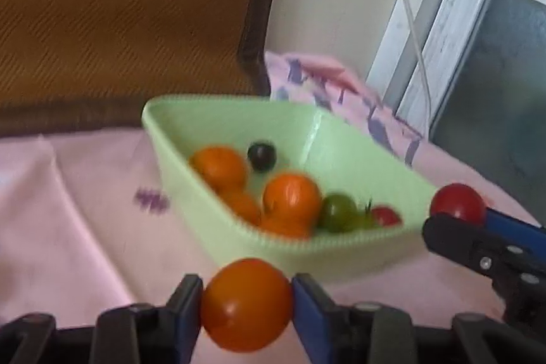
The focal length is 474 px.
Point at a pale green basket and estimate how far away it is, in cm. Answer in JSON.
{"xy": [306, 246], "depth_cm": 22.0}
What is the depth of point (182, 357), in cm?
10.5
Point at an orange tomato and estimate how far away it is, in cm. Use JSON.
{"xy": [247, 305], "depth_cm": 13.9}
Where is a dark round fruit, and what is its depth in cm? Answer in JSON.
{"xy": [261, 154], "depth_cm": 37.0}
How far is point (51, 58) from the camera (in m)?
0.404
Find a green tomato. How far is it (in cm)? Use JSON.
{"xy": [337, 212], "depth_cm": 30.9}
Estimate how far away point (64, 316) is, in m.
0.207
